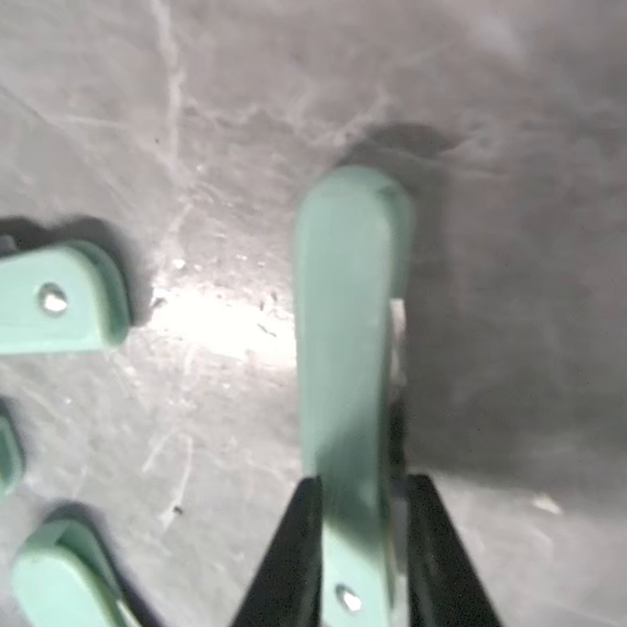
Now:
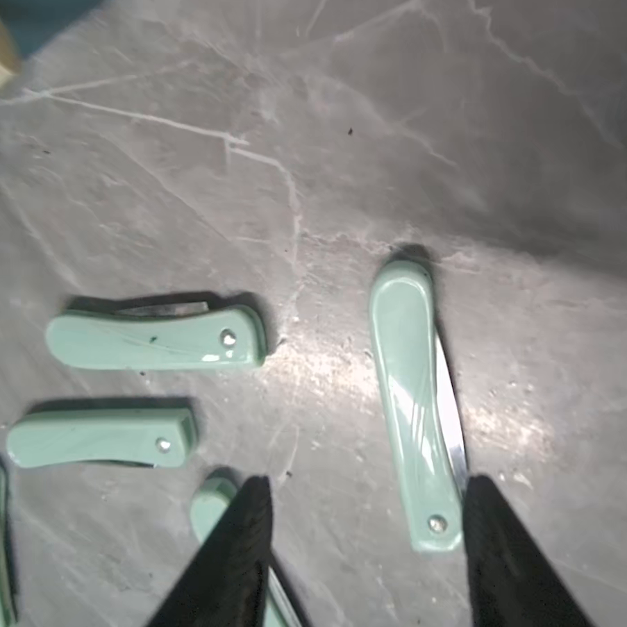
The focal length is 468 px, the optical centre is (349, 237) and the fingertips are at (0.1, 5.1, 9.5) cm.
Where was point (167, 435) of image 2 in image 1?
out of view
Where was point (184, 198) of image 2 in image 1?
out of view
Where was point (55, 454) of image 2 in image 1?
out of view
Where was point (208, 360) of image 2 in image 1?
[20, 337]
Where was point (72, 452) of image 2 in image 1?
out of view
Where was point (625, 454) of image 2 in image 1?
out of view
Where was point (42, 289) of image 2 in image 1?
out of view
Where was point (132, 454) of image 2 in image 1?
out of view
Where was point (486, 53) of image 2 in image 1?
out of view
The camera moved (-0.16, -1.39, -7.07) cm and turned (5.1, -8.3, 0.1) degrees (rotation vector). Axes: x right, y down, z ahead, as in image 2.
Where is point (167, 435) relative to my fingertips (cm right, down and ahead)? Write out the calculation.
In image 1: out of view, so can't triangulate
Depth by eye ≈ 18.9 cm
Right of the camera ≈ -7.4 cm
Down from the camera ≈ 7.5 cm
Offset = (right, down, depth) - fingertips = (-7.4, 7.5, 18.9) - (0.1, 5.1, 9.5) = (-7.5, 2.4, 9.4) cm
Is that point where the fingertips would close? no
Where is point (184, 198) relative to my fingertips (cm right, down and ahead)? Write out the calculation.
In image 1: out of view, so can't triangulate
Depth by eye ≈ 17.9 cm
Right of the camera = (x - centre x) × depth / focal length = (184 - 349) × 17.9 / 468 = -6.3 cm
Down from the camera = (y - centre y) × depth / focal length = (198 - 237) × 17.9 / 468 = -1.5 cm
Offset = (right, down, depth) - fingertips = (-6.3, -1.5, 17.9) - (0.1, 5.1, 9.5) = (-6.4, -6.6, 8.4) cm
Is that point where the fingertips would close? no
